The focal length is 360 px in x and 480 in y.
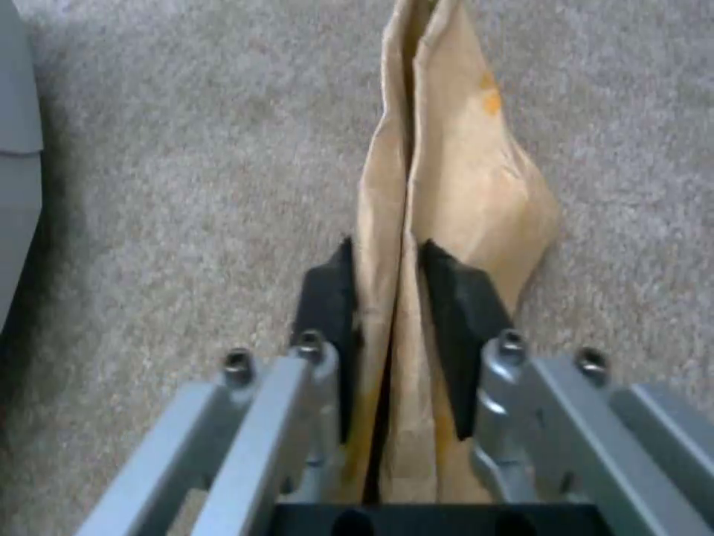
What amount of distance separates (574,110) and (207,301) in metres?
0.207

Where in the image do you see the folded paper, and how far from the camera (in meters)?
(461, 171), 0.141 meters

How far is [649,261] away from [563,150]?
55 mm

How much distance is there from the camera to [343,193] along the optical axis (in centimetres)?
19.7

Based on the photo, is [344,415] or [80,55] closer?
[344,415]

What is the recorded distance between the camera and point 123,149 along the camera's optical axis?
23.8 cm

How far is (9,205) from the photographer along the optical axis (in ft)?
0.561

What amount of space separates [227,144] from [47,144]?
0.135 meters

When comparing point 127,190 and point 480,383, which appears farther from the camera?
point 127,190

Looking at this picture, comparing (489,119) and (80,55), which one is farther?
(80,55)

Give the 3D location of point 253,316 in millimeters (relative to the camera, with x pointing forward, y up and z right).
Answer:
(182, -18, -52)

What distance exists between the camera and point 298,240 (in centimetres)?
19.2

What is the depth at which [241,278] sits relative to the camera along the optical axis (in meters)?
0.192

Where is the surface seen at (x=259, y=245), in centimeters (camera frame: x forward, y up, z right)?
(19.6, 1.0, -5.3)

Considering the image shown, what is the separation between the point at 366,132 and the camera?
0.677 feet

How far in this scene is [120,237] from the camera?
21.4 cm

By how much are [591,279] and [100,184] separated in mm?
281

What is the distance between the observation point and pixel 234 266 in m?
0.195
